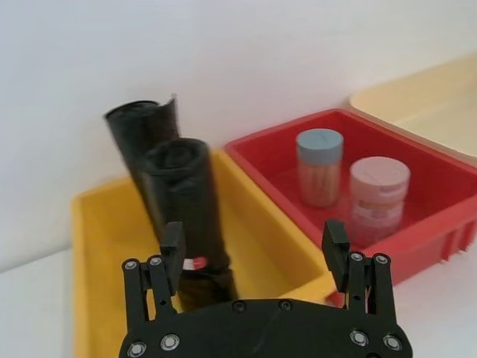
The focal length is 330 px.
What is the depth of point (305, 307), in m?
0.11
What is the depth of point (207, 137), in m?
0.41
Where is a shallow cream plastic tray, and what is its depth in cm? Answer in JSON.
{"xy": [452, 107], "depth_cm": 54.9}
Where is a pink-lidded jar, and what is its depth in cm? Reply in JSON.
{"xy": [379, 178], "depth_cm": 28.7}
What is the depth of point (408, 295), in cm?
28.6
